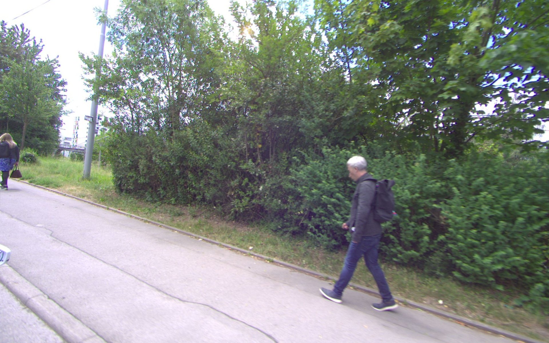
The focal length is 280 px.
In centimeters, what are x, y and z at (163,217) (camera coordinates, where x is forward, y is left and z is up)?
(723, 287, -93)

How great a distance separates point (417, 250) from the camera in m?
4.94

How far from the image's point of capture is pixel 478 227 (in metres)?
4.35

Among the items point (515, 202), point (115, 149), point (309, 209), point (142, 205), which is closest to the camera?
point (515, 202)

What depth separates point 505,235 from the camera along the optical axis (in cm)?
433

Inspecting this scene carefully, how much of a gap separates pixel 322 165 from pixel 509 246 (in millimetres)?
2885

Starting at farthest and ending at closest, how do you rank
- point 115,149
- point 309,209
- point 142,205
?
point 115,149
point 142,205
point 309,209

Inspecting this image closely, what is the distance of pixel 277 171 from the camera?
6273 millimetres

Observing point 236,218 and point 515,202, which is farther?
point 236,218

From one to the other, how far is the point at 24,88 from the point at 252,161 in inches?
921

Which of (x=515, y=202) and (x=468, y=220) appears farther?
(x=468, y=220)

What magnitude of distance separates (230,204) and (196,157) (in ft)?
5.13

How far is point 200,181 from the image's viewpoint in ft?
26.3

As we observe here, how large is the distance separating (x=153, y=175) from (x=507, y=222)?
26.6 ft

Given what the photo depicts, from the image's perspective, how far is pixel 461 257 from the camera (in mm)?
4272

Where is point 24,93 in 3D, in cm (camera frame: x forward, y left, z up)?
(2088, 1858, 608)

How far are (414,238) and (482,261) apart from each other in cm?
94

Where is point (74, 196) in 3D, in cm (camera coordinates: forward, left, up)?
(878, 625, -53)

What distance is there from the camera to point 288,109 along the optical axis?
5.92m

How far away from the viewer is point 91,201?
827 cm

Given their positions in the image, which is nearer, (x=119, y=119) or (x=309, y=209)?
(x=309, y=209)

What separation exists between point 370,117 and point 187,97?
562cm

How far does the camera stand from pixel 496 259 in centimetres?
394
